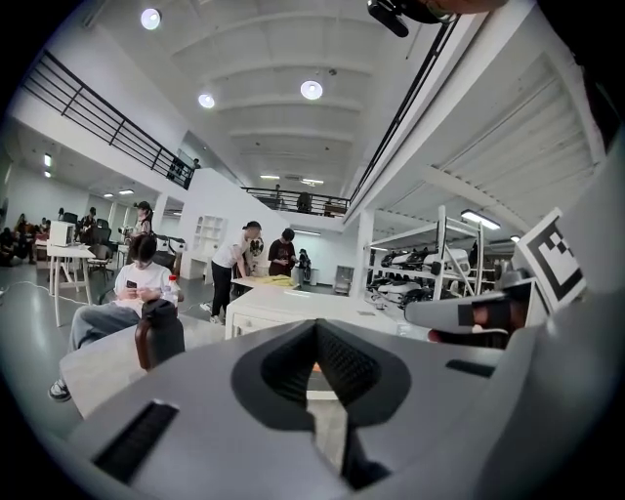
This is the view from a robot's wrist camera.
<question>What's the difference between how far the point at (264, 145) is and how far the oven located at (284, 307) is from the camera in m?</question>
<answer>Approximately 5.04 m.</answer>
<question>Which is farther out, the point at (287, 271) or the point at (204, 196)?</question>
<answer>The point at (204, 196).</answer>
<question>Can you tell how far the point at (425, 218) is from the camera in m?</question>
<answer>Approximately 3.37 m.</answer>
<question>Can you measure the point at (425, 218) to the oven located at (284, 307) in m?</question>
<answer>Approximately 4.43 m.</answer>
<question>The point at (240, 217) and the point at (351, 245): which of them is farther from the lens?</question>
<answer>The point at (351, 245).</answer>
